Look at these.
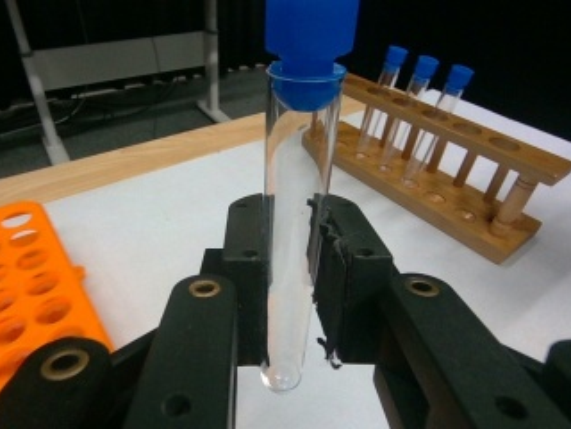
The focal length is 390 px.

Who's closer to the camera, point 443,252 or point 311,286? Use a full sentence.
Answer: Between point 443,252 and point 311,286, the one closer to the camera is point 311,286.
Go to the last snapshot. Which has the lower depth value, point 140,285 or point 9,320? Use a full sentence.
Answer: Of point 140,285 and point 9,320, nearest the camera position is point 9,320.
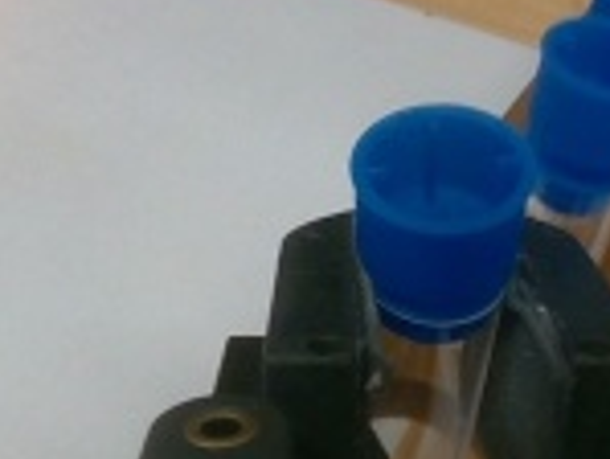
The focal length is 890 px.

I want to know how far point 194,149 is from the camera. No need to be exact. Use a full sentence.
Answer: The distance from the camera to point 194,149 comes out to 11 inches.
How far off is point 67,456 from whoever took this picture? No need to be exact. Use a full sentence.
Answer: The image puts point 67,456 at a depth of 8 inches.
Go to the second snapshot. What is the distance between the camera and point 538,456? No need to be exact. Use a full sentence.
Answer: The camera sees point 538,456 at a depth of 3 inches.
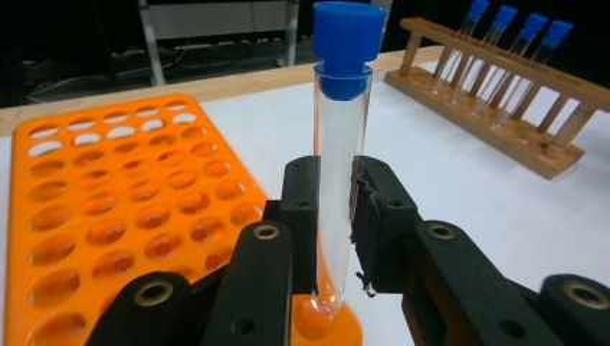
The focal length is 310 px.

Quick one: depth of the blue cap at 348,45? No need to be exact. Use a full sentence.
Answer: The blue cap at 348,45 appears at a camera distance of 2 inches.
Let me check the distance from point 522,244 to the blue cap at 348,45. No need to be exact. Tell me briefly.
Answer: Straight-line distance, point 522,244 to the blue cap at 348,45: 10 inches.
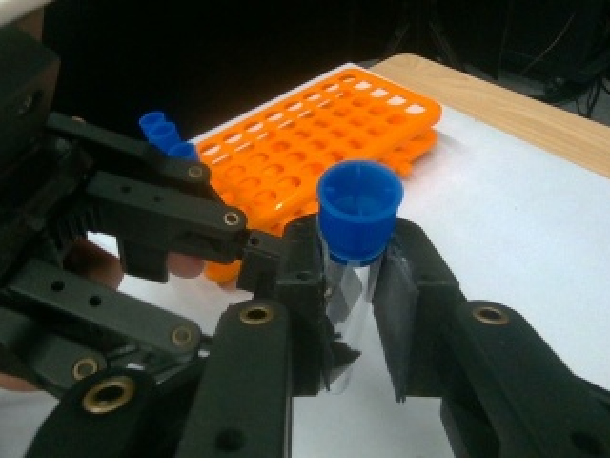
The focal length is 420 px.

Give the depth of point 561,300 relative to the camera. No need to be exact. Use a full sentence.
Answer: The distance from the camera to point 561,300 is 10 inches.
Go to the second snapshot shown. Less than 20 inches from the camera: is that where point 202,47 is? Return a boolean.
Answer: True
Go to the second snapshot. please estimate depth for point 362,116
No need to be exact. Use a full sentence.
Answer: The distance between the lens and point 362,116 is 12 inches.
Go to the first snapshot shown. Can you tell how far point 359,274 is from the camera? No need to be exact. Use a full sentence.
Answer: From where the picture was taken, point 359,274 is about 3 inches away.
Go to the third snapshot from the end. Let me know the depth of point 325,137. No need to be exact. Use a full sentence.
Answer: From the lens, point 325,137 is about 12 inches away.
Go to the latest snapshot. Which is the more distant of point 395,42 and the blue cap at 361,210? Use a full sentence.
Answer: In terms of distance to the camera, between point 395,42 and the blue cap at 361,210 the larger belongs to point 395,42.
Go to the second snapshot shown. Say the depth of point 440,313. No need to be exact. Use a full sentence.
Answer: Point 440,313 sits 3 inches from the camera.
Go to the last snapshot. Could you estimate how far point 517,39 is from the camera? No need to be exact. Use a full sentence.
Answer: The z-distance from the camera to point 517,39 is 52 inches.
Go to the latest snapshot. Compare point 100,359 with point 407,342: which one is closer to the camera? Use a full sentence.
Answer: Of point 100,359 and point 407,342, the lower depth value goes to point 407,342.
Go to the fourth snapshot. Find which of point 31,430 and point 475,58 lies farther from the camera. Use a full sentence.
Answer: Of point 31,430 and point 475,58, the one farther from the camera is point 475,58.
